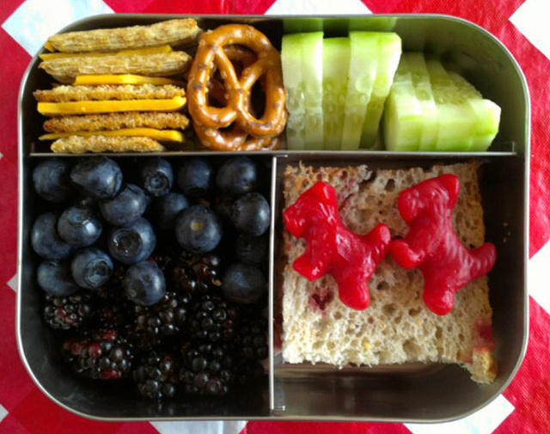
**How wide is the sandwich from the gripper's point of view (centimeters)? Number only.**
7.5

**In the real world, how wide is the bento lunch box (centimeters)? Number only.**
17.4

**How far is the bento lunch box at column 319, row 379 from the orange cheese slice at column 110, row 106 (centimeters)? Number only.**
11.5

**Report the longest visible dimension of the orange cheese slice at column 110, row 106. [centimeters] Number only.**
4.4

